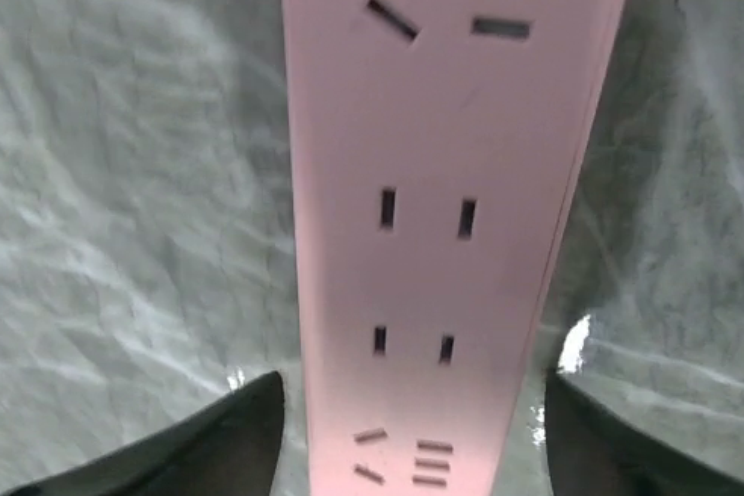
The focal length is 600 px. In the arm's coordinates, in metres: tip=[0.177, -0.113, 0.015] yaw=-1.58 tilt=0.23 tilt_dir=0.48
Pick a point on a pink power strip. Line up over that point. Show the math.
Pink power strip: at (445, 76)
Spot straight below the gripper: (410, 389)
Gap right in the image: about 0.009 m
Gap up in the image: about 0.082 m
Image right, in the arm's axes = (cos(yaw), sin(yaw)) = (cos(-1.58), sin(-1.58)) = (-0.009, -1.000)
Image up, in the arm's axes = (-sin(yaw), cos(yaw)) = (1.000, -0.009)
Move = gap right * image right + gap up * image up = 0.009 * (-0.009, -1.000) + 0.082 * (1.000, -0.009) = (0.082, -0.010) m
Target = tip + move = (0.177, -0.113) + (0.082, -0.010) = (0.259, -0.123) m
Distance to move = sqrt(0.082^2 + (-0.010)^2) = 0.083 m
Already lined up (within 0.02 m)? 0.083 >= 0.02, so no
